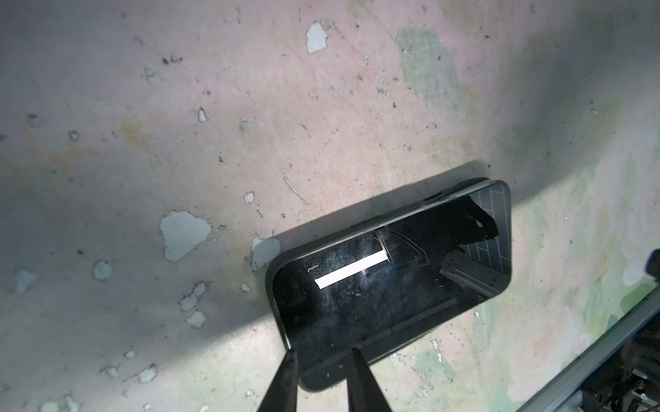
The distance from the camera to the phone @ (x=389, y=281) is 125 millimeters.
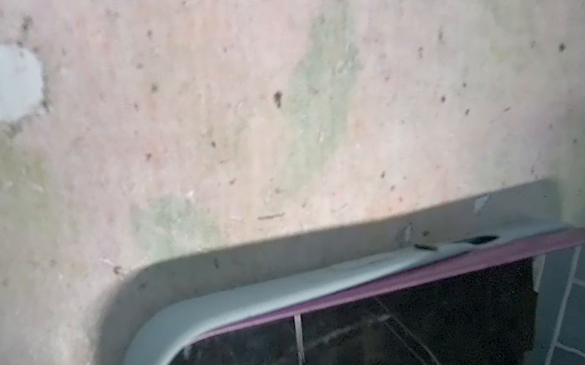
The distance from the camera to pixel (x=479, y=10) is 135 millimeters.
